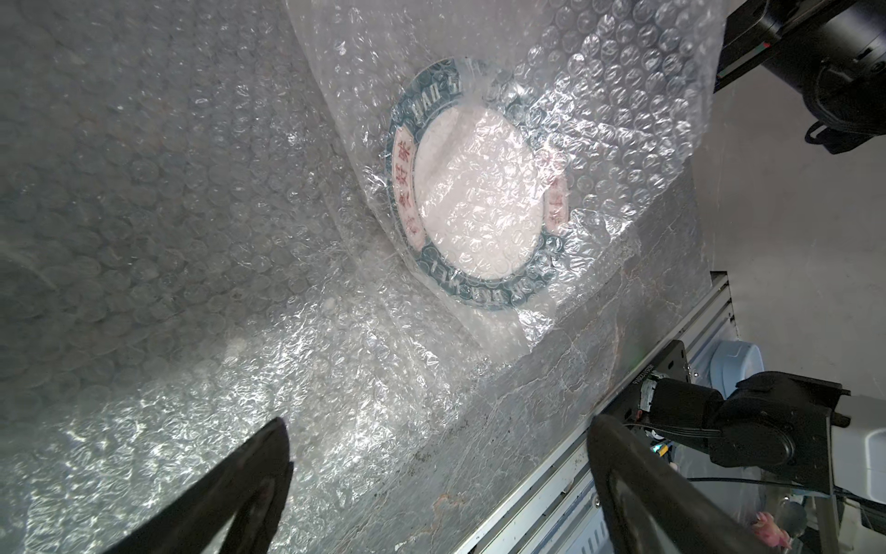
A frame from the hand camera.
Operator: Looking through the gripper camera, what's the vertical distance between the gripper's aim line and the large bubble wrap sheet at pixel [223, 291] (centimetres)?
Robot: Up 0.6cm
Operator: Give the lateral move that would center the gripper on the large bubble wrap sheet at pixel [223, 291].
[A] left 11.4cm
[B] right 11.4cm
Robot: A
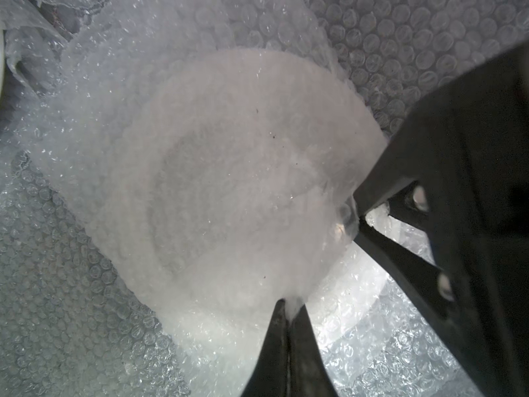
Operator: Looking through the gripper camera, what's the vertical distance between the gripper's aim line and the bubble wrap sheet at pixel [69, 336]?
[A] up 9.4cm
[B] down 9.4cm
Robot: B
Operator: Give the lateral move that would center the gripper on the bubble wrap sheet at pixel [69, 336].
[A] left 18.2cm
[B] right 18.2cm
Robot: A
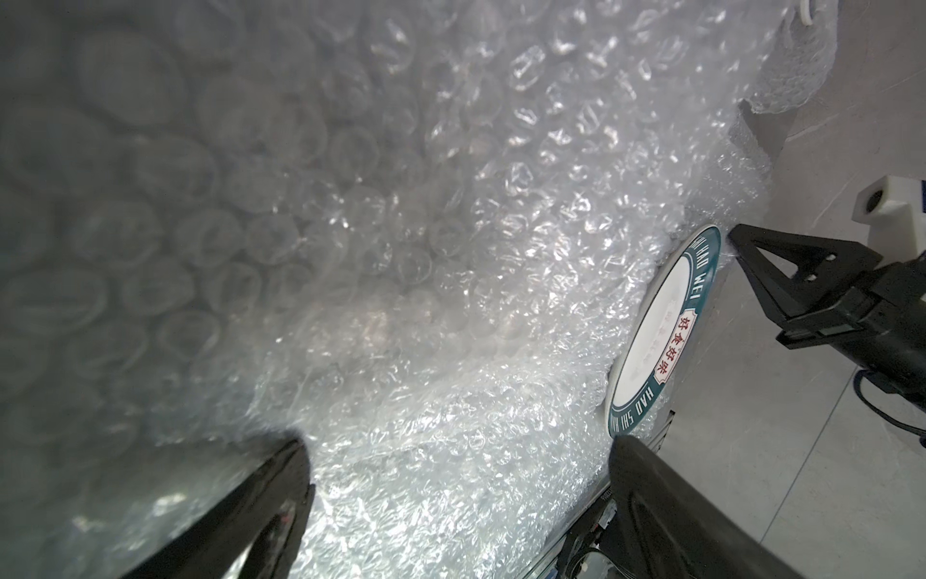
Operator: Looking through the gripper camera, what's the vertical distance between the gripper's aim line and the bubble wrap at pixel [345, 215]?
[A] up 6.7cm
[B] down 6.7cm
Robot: A
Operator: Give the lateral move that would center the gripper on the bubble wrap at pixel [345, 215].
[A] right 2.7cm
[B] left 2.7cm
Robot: B
